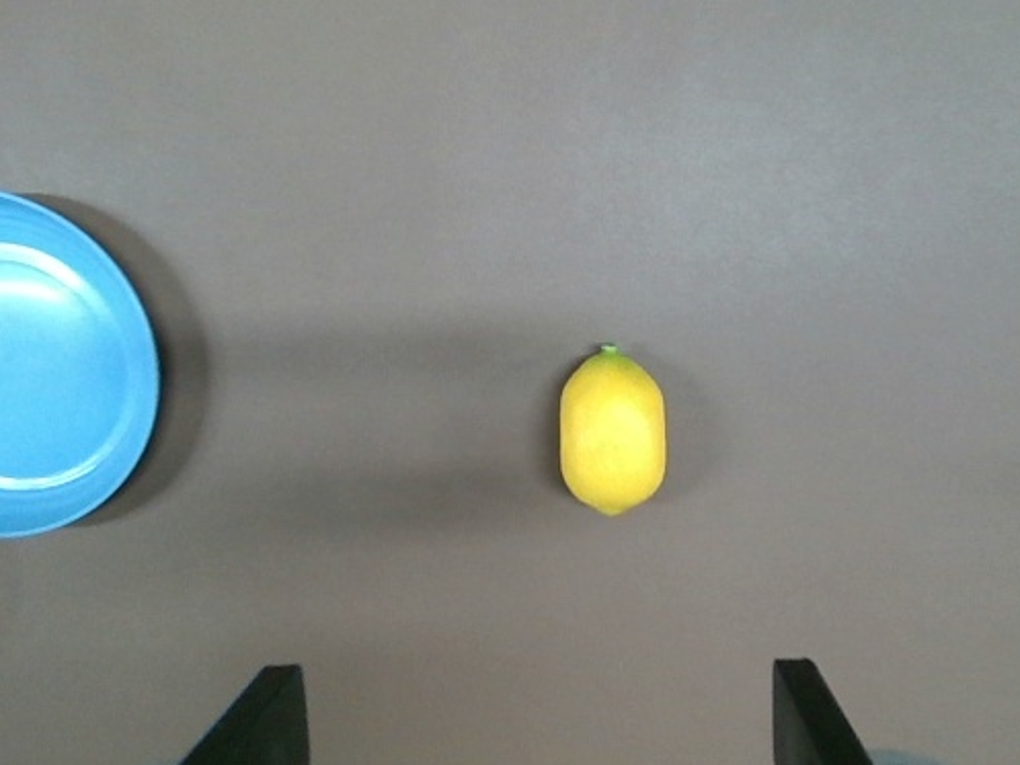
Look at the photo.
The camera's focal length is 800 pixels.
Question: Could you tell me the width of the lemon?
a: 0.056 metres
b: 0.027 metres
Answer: a

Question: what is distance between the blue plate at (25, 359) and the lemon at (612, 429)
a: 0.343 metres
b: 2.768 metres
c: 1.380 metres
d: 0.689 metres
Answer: a

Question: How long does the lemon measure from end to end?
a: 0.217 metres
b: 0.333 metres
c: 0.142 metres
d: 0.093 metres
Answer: d

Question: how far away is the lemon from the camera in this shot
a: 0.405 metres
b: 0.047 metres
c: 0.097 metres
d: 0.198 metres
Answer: a

